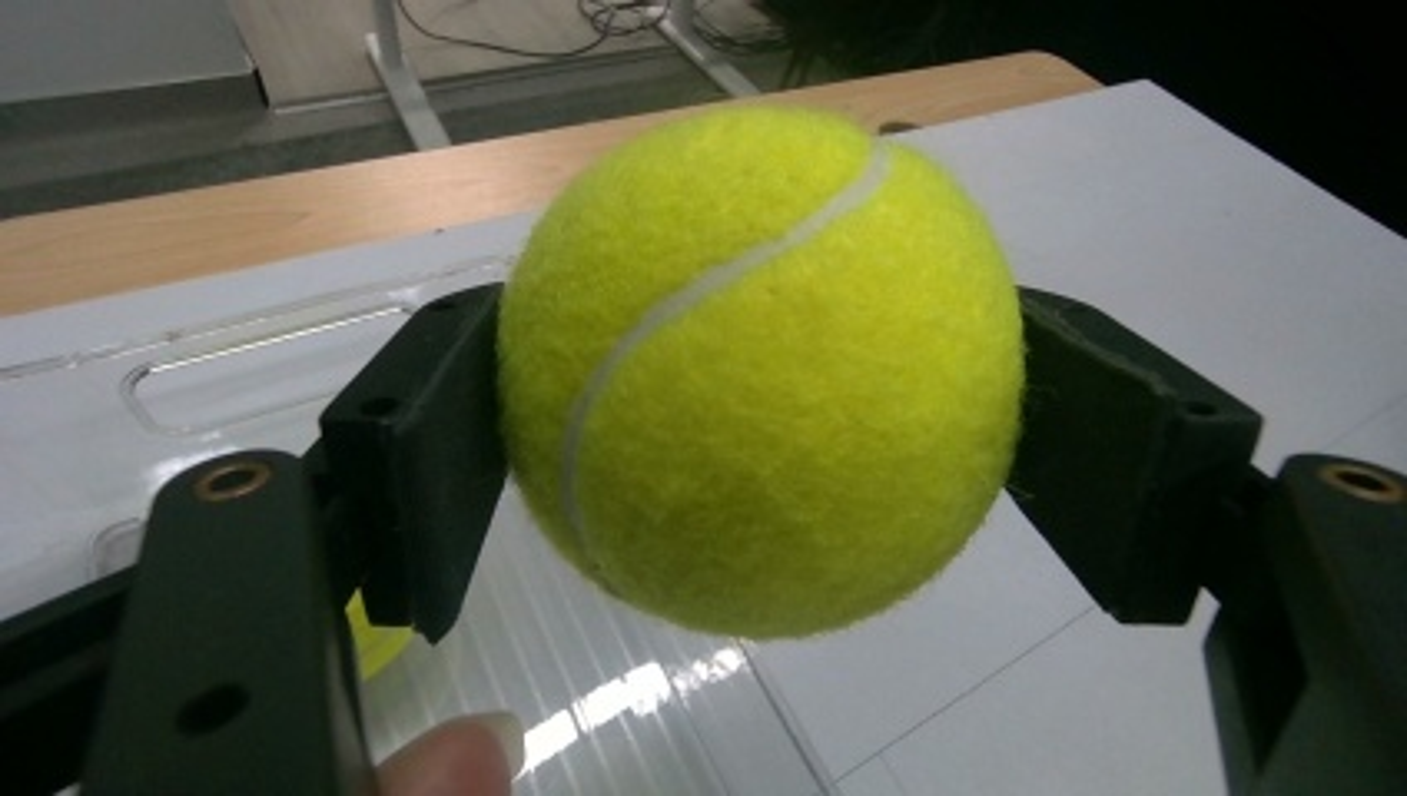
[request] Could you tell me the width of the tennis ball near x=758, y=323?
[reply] 6.6cm
